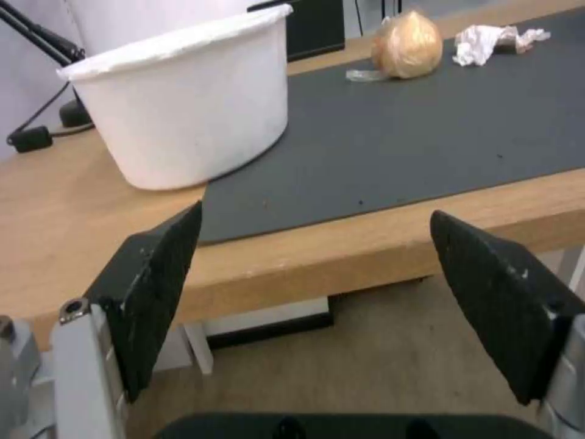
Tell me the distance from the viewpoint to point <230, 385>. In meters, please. 1.035 meters
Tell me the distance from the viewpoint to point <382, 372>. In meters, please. 0.960 meters
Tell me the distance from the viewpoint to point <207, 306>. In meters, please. 0.191 meters
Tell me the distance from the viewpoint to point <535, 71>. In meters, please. 0.328 meters
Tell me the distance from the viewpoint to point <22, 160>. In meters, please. 0.473 meters
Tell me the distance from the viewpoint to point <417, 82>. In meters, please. 0.374 meters
